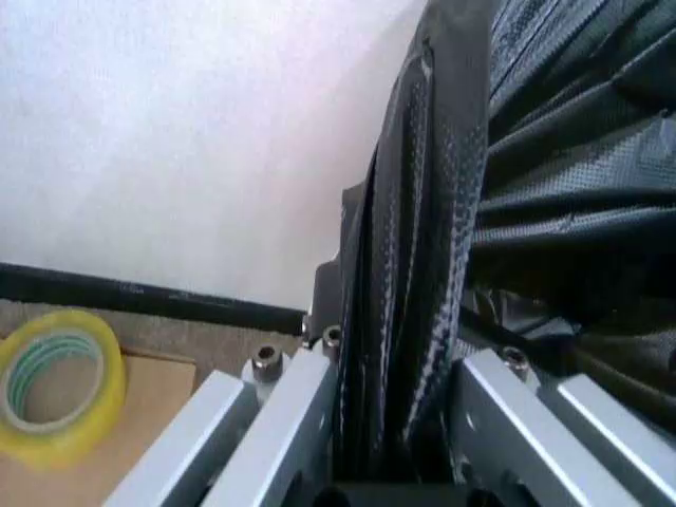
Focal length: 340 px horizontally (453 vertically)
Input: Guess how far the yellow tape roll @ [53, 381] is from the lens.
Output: It's about 0.36 m away.
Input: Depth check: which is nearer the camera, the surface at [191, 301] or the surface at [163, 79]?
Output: The closer one is the surface at [163, 79].
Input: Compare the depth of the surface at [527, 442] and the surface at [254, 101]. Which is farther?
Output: I think the surface at [254, 101].
